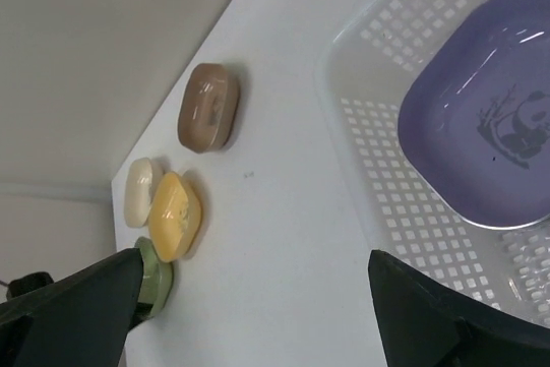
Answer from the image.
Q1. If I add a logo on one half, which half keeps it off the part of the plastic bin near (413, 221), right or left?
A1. left

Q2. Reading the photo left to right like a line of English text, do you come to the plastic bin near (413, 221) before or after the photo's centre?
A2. after

